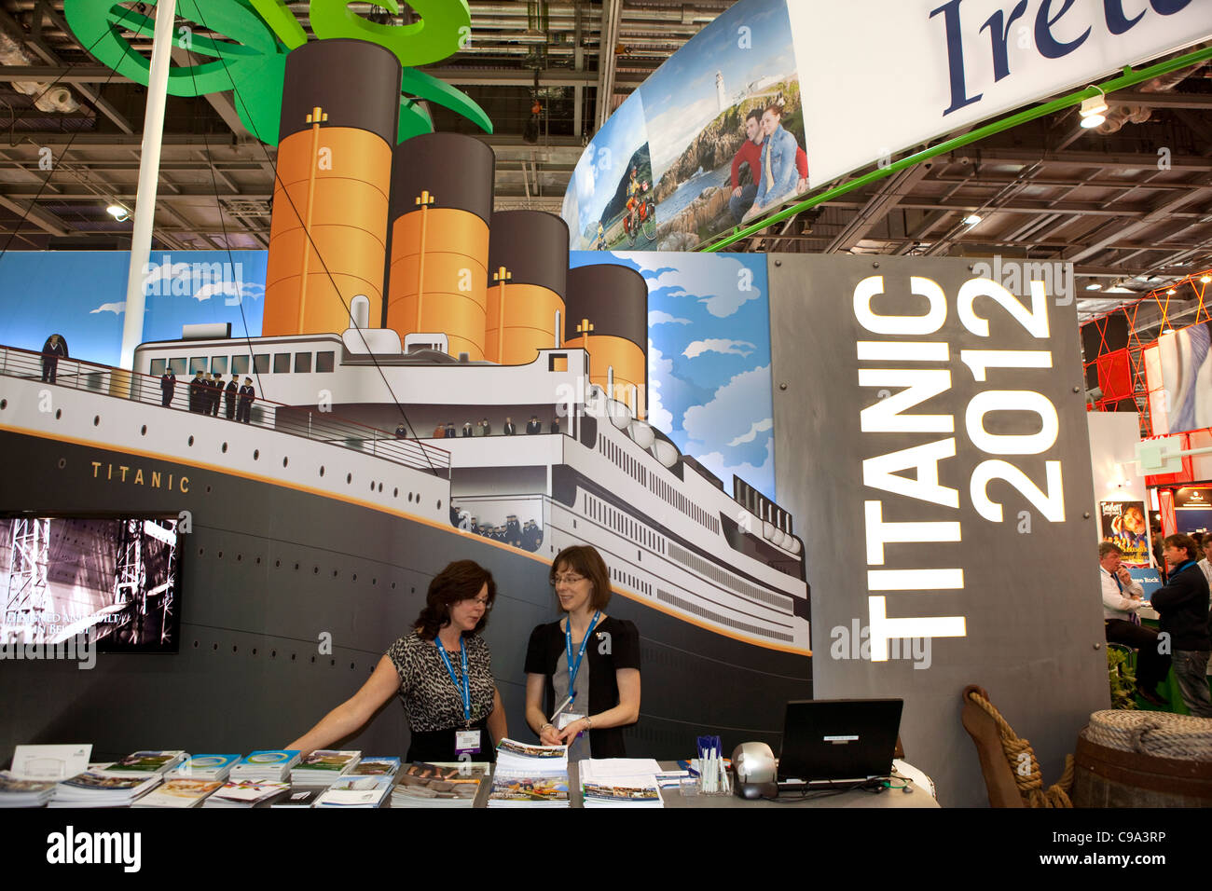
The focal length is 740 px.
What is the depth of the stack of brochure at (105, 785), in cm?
205.1
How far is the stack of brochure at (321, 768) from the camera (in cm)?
230.1
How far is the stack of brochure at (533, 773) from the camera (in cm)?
232.6
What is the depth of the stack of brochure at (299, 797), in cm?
204.9
